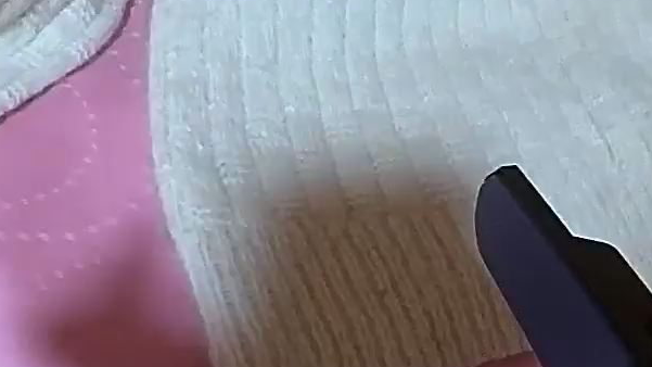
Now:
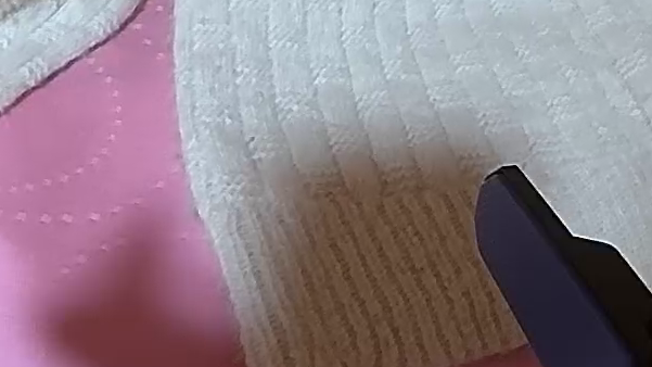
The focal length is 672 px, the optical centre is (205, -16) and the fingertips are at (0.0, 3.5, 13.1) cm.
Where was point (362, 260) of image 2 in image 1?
[327, 281]
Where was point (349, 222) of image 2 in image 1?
[315, 244]
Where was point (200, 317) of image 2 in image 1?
[173, 333]
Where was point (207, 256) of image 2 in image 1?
[181, 275]
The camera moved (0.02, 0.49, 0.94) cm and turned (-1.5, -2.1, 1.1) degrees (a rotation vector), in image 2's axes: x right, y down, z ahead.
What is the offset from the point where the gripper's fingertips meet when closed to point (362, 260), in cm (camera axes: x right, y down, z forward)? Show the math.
In image 1: (327, 281)
Lens distortion: too large to triangulate
Depth by eye ≈ 19.9 cm
Right of the camera ≈ 5.1 cm
Down from the camera ≈ 8.9 cm
From the fingertips = (right, down, depth) - fingertips = (5.1, 8.9, 19.9) - (0.0, 3.5, 13.1) = (5.1, 5.4, 6.8) cm
Between the fingers? no
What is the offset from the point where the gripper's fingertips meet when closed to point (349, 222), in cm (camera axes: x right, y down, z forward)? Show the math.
In image 1: (315, 244)
Lens distortion: too large to triangulate
Depth by eye ≈ 21.1 cm
Right of the camera ≈ 4.8 cm
Down from the camera ≈ 7.9 cm
From the fingertips = (right, down, depth) - fingertips = (4.8, 7.9, 21.1) - (0.0, 3.5, 13.1) = (4.8, 4.4, 8.0) cm
Between the fingers? no
